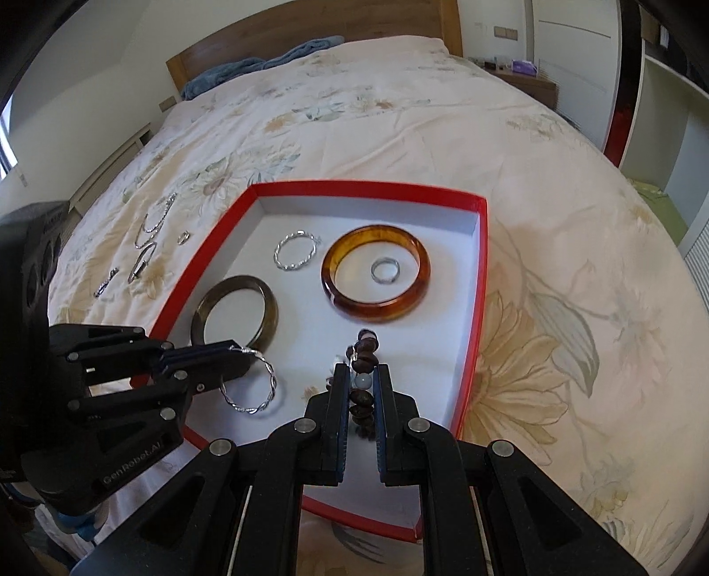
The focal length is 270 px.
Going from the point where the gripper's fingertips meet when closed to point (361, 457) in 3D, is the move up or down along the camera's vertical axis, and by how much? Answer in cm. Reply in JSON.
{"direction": "down", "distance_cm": 4.7}

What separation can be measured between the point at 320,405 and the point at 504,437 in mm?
99

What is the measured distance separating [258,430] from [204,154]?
0.536m

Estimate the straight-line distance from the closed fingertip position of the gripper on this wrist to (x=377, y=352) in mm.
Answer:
34

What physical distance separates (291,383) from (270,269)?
98 mm

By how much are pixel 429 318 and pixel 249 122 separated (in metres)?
0.598

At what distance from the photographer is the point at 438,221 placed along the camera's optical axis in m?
0.196

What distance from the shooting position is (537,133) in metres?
0.245

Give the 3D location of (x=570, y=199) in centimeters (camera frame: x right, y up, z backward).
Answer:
(18.8, 9.2, -17.9)

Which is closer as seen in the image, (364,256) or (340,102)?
(364,256)

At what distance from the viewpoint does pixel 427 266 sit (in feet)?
0.579

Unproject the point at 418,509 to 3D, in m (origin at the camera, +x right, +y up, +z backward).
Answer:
(0.030, -0.107, -0.109)

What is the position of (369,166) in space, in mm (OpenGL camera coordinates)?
(9, 139, -258)

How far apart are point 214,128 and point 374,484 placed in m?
0.796

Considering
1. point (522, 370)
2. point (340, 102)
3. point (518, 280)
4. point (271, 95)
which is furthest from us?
point (271, 95)

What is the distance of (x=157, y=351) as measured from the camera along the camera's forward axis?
12.2 centimetres

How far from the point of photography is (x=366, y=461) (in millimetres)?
129

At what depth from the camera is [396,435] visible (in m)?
0.075

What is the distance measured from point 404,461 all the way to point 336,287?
131mm

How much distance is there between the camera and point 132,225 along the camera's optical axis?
346 millimetres

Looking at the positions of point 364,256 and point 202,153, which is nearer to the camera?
point 364,256

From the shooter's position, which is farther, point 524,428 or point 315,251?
point 315,251

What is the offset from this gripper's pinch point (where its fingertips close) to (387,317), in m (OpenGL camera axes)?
(0.016, 0.027, -0.042)

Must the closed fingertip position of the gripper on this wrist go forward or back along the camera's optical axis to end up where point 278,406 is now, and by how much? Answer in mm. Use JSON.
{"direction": "forward", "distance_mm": 25}

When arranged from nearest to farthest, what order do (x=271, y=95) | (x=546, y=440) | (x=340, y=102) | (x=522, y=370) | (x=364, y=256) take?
(x=546, y=440) → (x=522, y=370) → (x=364, y=256) → (x=340, y=102) → (x=271, y=95)

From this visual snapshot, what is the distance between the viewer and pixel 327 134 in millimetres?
327

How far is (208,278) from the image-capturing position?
0.669ft
